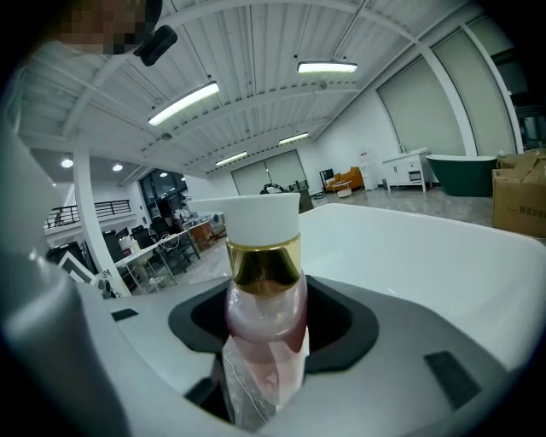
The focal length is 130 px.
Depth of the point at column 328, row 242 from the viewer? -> ~45.3 inches
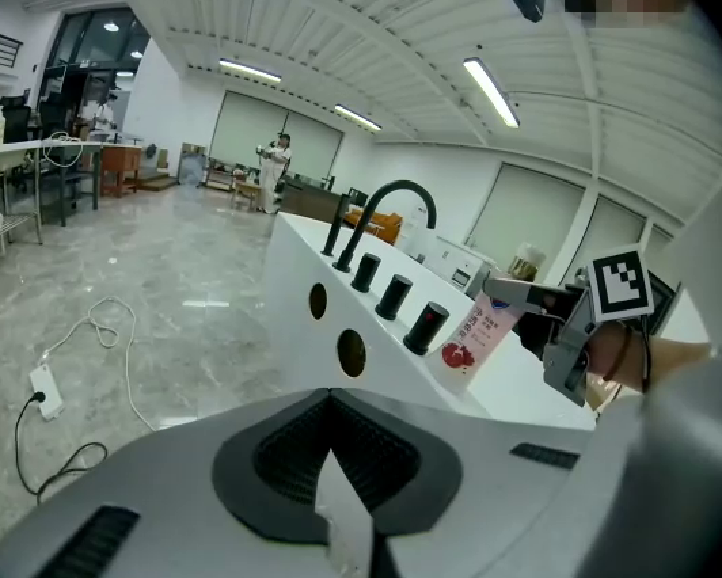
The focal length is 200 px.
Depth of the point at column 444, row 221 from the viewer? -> ~159.0 inches
